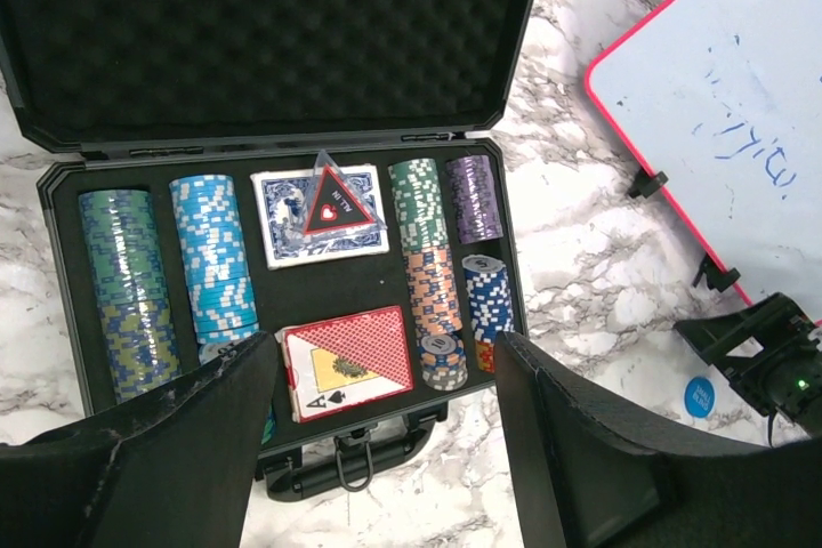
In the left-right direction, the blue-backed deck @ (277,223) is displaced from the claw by 8.2 centimetres left.
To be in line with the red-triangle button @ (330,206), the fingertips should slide 4.7 centimetres left.
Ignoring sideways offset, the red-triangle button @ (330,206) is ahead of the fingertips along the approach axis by 17.9 centimetres.
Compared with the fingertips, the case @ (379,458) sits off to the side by 1.8 centimetres left.
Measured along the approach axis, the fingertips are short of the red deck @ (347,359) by 10.4 centimetres.
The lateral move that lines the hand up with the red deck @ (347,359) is 3.7 centimetres left.
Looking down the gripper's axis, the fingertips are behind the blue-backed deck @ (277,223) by 16.6 centimetres.
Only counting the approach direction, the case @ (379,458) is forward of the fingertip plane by 6.7 centimetres.
